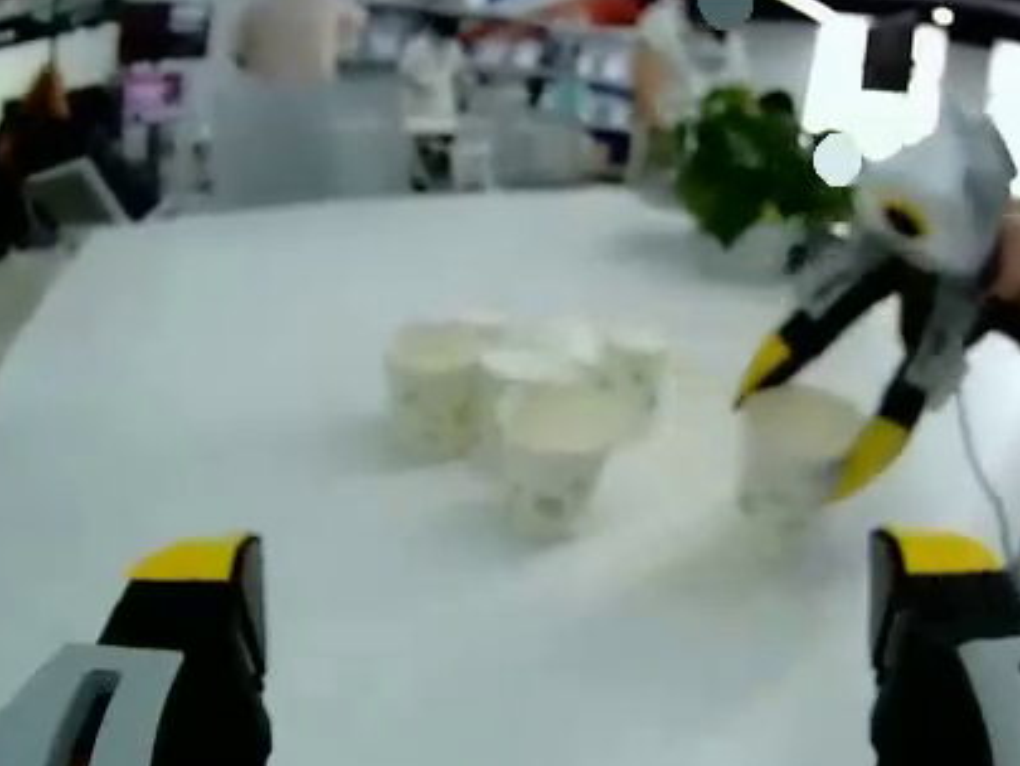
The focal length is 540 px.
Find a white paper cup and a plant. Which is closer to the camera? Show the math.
White paper cup: at (429, 356), depth ≈ 35.4 cm
Plant: at (746, 170), depth ≈ 72.5 cm
Compare the depths: 35.4 < 72.5
Answer: white paper cup
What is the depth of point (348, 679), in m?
0.20
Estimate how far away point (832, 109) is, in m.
4.87
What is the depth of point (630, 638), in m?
0.25
